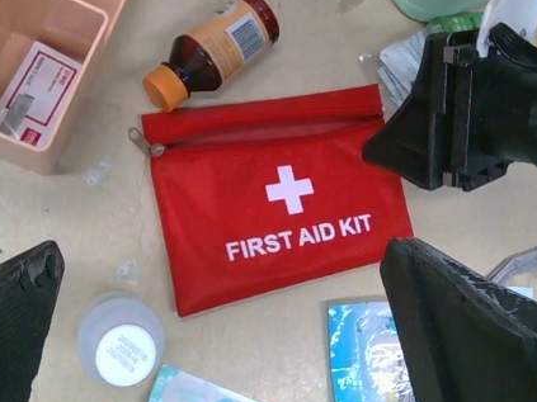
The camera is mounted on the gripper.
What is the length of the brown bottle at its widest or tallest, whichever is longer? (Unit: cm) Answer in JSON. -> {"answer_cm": 10.3}
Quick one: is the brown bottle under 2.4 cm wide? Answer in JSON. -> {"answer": false}
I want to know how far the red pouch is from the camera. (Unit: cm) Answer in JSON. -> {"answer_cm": 38.8}
